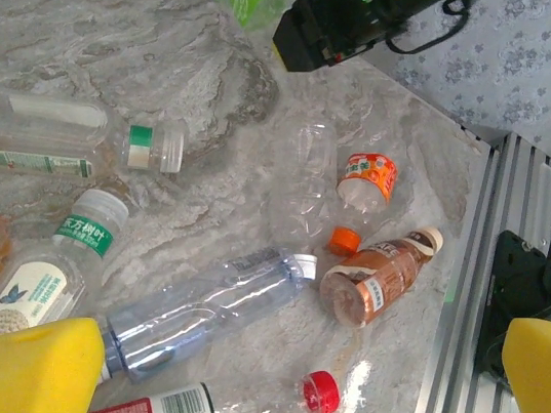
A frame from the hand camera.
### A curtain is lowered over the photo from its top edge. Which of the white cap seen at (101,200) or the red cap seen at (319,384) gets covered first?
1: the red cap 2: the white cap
2: the white cap

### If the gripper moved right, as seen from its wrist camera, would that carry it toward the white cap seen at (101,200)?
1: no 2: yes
1: no

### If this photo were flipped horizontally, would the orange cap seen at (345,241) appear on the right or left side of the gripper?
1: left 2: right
1: left

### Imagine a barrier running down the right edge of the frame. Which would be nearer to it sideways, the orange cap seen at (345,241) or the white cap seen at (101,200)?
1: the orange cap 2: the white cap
1: the orange cap

